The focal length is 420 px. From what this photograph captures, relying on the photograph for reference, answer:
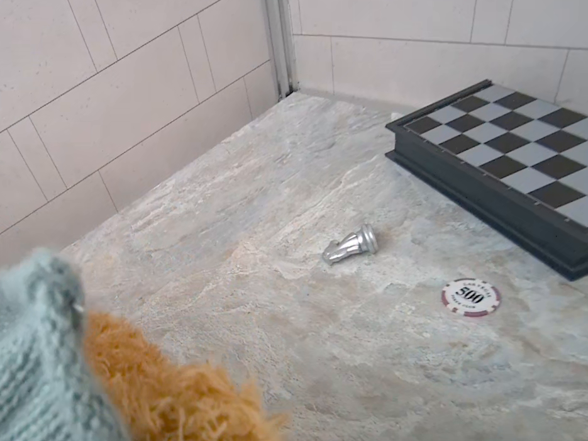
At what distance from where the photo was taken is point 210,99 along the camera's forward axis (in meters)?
0.774

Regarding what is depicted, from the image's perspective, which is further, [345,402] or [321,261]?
[321,261]

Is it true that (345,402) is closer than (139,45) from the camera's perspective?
Yes

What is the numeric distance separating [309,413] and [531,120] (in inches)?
14.45

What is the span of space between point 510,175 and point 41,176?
0.582 meters

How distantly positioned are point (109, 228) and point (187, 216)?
0.126 metres

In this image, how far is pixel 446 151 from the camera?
0.535 metres

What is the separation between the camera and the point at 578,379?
36.8 cm

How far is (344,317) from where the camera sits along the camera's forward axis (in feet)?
1.405

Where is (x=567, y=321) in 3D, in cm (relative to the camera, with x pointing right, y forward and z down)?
(19.6, 40.5, 7.7)

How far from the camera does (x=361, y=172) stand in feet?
1.968

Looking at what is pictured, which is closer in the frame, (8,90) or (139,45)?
(8,90)

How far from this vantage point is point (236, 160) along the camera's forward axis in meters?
0.680

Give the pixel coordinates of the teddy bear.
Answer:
[195, 429]

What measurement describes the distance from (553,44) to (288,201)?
29.2cm

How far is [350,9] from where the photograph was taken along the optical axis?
2.354ft

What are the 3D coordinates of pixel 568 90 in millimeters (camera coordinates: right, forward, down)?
(266, 592, -119)

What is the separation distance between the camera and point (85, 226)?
0.670 m
